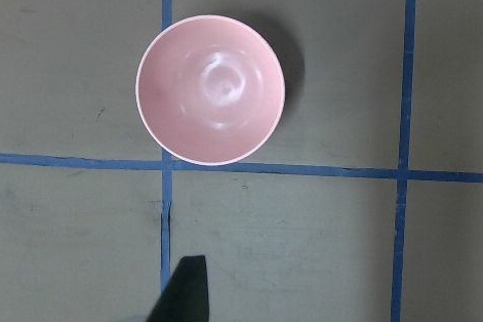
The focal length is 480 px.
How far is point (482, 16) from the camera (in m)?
0.458
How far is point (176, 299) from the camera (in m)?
0.119
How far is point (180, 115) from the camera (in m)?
0.463
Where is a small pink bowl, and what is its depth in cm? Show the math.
Pixel: (209, 83)
Edge pixels: (135, 90), (284, 90)
Apparent span = 284 - 135 = 149 px
Actual span ≈ 13.5 cm
Depth = focal length · actual span / apparent span = 480 · 13.5 / 149 = 43.5 cm
